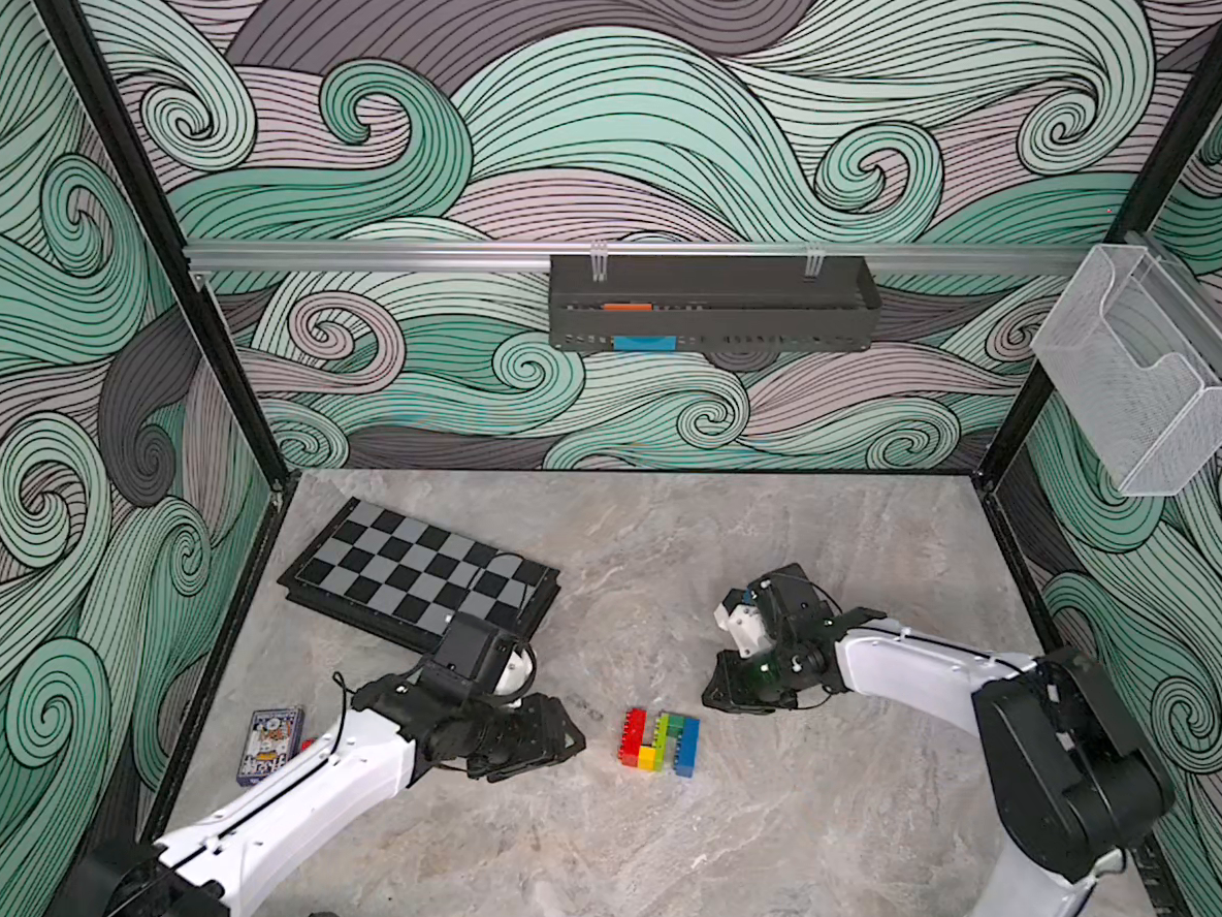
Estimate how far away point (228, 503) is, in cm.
113.4
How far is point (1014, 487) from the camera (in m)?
1.217
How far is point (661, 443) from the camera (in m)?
1.238
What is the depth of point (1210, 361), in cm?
79.7
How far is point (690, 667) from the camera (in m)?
1.005
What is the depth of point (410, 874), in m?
0.835
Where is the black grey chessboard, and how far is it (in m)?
(390, 572), 1.064 m
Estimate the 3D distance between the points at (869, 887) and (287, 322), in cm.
104.3
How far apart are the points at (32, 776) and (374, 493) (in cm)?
60.1
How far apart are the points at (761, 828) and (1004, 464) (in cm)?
75.0
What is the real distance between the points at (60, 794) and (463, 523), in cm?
59.9
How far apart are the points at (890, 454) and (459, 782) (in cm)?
85.9
